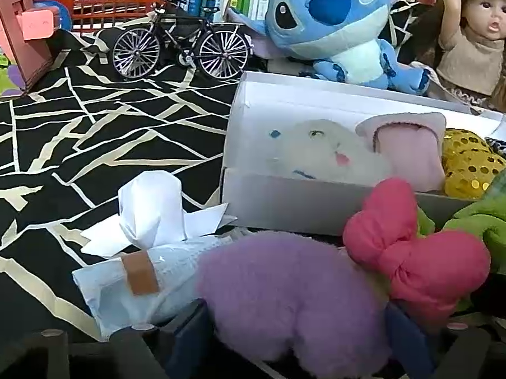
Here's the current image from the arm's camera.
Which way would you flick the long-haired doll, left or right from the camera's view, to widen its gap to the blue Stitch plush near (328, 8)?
Right

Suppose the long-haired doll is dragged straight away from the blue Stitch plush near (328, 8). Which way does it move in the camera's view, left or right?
Right

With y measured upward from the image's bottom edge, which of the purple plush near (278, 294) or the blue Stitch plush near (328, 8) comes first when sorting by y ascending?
The purple plush

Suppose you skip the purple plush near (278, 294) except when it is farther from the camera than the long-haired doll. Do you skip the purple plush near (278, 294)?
Yes

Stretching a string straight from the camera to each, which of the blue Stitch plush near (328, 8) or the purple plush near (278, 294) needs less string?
The purple plush

